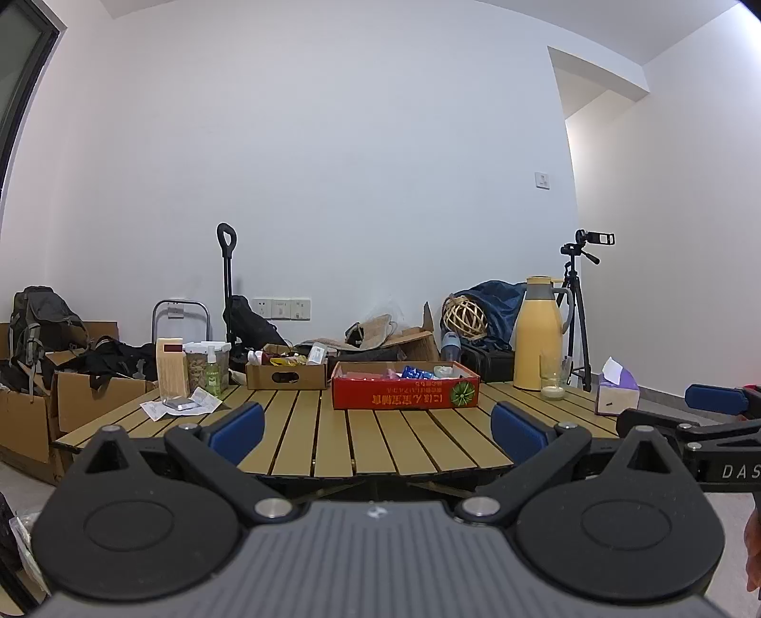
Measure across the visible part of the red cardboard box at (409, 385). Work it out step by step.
Physical size ≈ 32.0 cm
Edge pixels: (331, 385), (479, 385)
Size in pixels = 479 - 331 = 148 px
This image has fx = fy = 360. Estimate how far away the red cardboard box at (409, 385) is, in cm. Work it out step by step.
Depth = focal length × physical size / size in pixels = 360 × 32.0 / 148 = 77.8 cm
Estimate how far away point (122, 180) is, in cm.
133.6
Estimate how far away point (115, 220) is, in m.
1.344
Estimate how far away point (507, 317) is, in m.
1.382
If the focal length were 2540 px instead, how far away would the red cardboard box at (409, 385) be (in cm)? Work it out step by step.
Depth = focal length × physical size / size in pixels = 2540 × 32.0 / 148 = 549.2 cm
